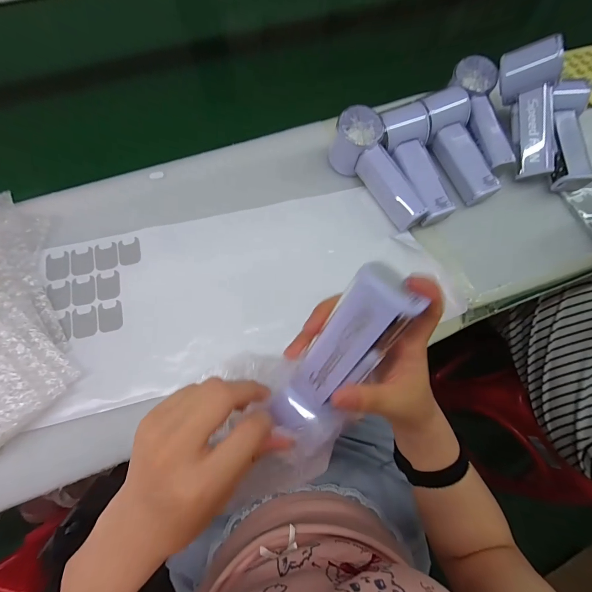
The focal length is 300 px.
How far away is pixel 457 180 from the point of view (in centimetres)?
38.4

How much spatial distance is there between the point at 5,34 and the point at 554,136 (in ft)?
2.922

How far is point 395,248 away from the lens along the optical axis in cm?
36.6

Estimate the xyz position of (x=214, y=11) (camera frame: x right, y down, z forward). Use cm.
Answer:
(-15.8, -55.1, 58.9)

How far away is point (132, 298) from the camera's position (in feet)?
1.109

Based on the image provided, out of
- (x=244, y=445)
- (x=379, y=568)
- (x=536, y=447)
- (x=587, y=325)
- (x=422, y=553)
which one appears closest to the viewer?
(x=244, y=445)

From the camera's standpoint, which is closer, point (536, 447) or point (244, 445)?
point (244, 445)

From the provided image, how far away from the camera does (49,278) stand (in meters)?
0.342

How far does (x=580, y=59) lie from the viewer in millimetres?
479

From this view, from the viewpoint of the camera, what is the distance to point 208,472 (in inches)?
5.82

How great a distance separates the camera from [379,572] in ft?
0.746

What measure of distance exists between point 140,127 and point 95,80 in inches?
3.47

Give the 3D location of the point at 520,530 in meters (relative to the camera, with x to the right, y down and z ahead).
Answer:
(0.920, 0.958, 1.242)

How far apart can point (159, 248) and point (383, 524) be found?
0.427 m

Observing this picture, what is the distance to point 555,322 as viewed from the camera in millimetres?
533

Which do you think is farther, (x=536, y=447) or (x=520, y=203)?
(x=536, y=447)

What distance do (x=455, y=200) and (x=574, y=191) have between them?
15.8 centimetres

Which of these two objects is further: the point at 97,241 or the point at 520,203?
the point at 520,203

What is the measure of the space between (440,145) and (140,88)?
19.97 inches

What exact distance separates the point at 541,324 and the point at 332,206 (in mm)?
461

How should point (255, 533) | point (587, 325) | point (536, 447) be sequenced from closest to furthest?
1. point (255, 533)
2. point (587, 325)
3. point (536, 447)

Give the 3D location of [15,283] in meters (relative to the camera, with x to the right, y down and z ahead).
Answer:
(-0.293, -0.013, 0.317)

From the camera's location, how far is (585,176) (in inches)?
14.70
